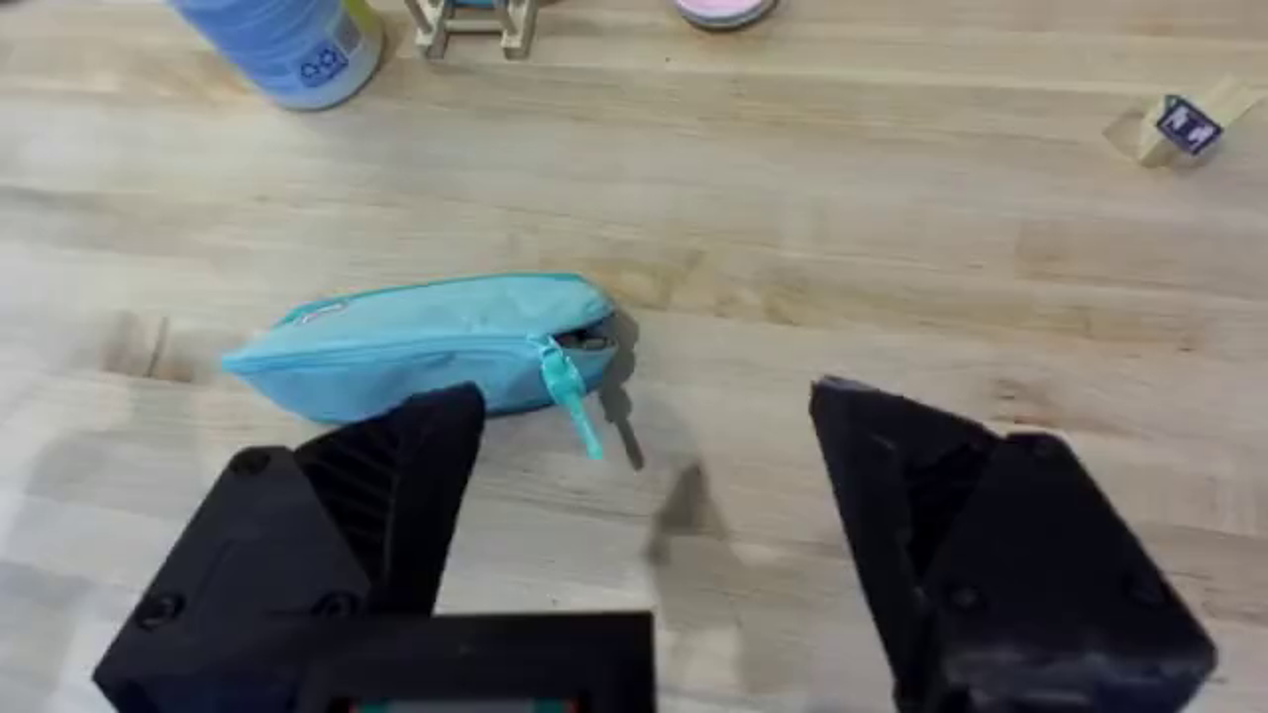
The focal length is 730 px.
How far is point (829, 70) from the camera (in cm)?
50.6
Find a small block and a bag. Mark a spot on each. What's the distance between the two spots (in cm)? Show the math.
Small block: pixel (1179, 125), depth ≈ 41.1 cm
Bag: pixel (426, 347), depth ≈ 38.7 cm
Difference across the image ≈ 43.9 cm
Depth difference = 41.1 - 38.7 = 2.4 cm
Straight-line distance = √(difference across the image² + depth difference²) = √(43.9² + 2.4²) = 44.0 cm
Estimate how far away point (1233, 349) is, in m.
0.415
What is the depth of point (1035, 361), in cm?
43.0
